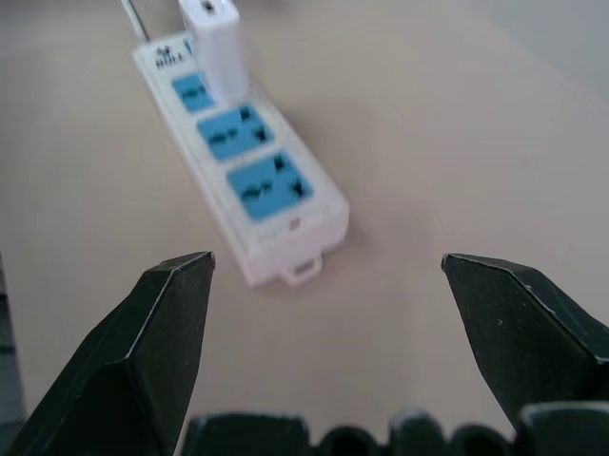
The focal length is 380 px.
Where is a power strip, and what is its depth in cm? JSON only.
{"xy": [280, 211], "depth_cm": 17.4}
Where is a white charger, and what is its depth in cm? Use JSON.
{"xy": [212, 21], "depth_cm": 17.7}
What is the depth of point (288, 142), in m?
0.20
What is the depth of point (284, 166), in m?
0.19
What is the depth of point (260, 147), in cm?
19.5
